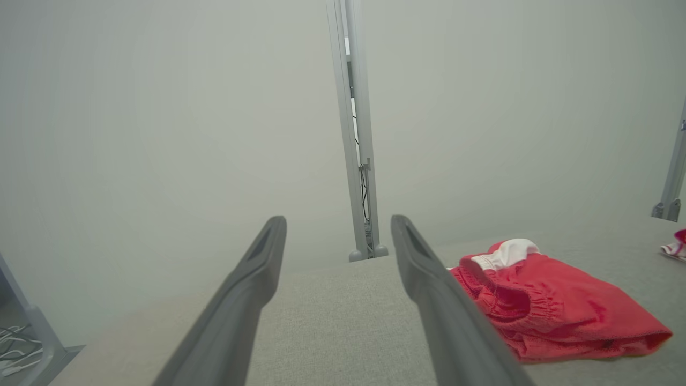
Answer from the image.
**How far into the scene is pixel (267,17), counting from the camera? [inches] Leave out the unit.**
22.9

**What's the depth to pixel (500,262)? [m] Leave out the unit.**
0.301

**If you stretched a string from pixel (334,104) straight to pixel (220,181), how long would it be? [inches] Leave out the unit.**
14.2

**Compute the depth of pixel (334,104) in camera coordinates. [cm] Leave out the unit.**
66.4

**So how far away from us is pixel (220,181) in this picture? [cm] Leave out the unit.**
69.3

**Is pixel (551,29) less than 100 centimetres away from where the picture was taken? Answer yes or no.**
Yes.

